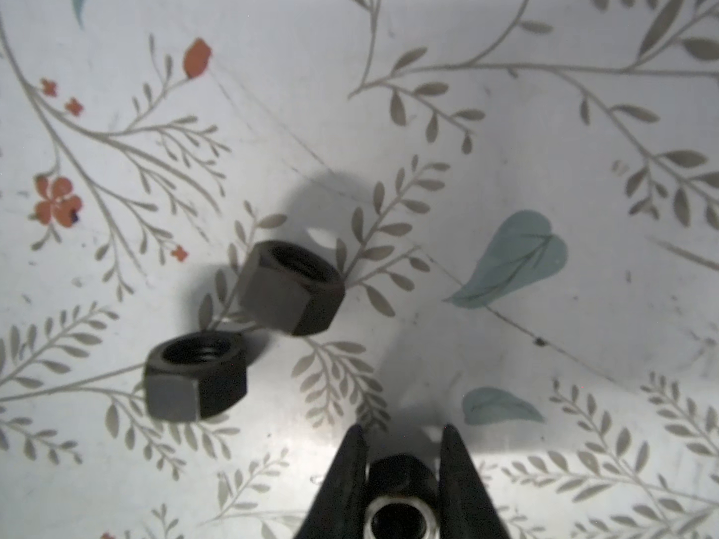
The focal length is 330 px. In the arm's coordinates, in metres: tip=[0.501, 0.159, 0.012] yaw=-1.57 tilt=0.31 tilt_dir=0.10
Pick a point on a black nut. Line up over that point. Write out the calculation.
Black nut: at (401, 478)
Where the gripper would land: (400, 444)
Offset right in the picture ≈ 0.000 m
Offset up in the picture ≈ -0.002 m
Picture right, in the arm's axes = (cos(yaw), sin(yaw)) = (cos(-1.57), sin(-1.57)) = (0.001, -1.000)
Picture up, in the arm's axes = (-sin(yaw), cos(yaw)) = (1.000, 0.001)
Move = offset right × picture right + offset up × picture up = 0.000 × (0.001, -1.000) + (-0.002) × (1.000, 0.001) = (-0.002, 0.000) m
Target = tip + move = (0.501, 0.159) + (-0.002, 0.000) = (0.499, 0.159) m
Length of the move = √((-0.002)² + 0.000²) = 0.002 m
Already lined up (within 0.02 m)? 0.002 < 0.02, so yes
